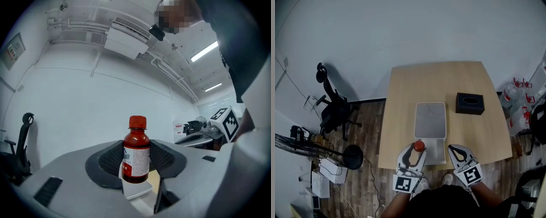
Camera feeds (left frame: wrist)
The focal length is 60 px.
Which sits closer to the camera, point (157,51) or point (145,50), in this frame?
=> Looks like point (145,50).
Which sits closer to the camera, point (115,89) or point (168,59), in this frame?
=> Looks like point (115,89).
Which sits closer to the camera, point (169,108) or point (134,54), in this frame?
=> Looks like point (134,54).
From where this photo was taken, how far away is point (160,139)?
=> Close to 4.6 ft.
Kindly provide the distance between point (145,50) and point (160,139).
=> roughly 7.2 ft
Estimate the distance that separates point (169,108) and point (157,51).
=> approx 6.0 ft
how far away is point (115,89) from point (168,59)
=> Roughly 8.1 ft in a straight line.
